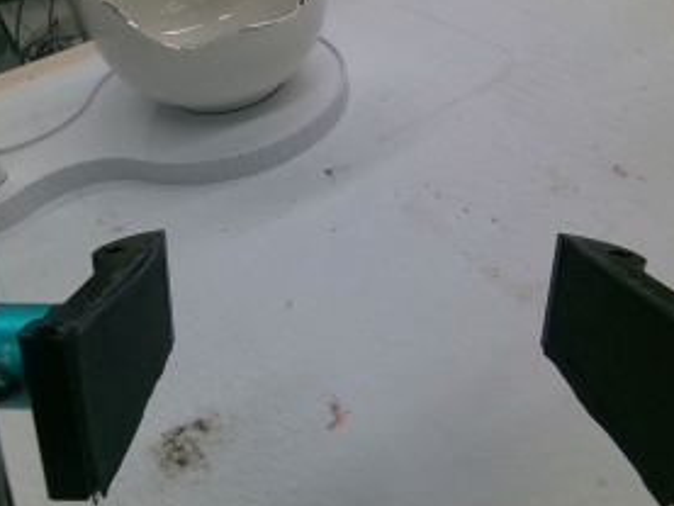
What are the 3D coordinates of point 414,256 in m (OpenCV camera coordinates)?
(0.035, 0.002, 0.245)

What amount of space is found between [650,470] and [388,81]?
0.318 m

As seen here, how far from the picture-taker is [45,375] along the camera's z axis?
66 mm

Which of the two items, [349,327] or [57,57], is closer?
[349,327]

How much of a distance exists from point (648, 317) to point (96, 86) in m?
0.369

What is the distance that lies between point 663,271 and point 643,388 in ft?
0.579

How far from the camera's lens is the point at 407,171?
288mm

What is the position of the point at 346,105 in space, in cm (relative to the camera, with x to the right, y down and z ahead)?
(0.6, -9.5, 33.8)

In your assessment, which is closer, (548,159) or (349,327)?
(349,327)

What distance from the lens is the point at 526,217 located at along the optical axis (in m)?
0.258

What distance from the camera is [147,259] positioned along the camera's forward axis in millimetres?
91

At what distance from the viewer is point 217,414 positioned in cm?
19.5

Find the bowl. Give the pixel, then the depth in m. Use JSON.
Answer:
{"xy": [205, 20], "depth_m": 0.339}

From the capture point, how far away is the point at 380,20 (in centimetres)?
43.1

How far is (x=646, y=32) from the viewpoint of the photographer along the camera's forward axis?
1.256 ft

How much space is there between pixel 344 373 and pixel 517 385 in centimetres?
6.3

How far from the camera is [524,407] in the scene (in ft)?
0.629

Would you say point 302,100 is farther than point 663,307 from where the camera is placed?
Yes
